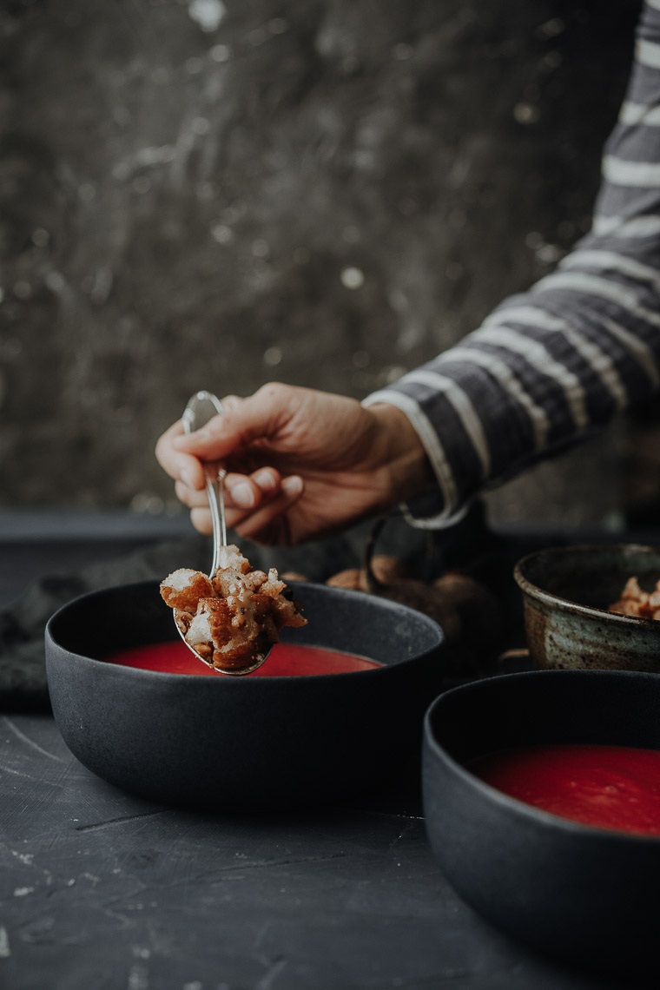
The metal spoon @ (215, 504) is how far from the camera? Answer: 55.9 cm
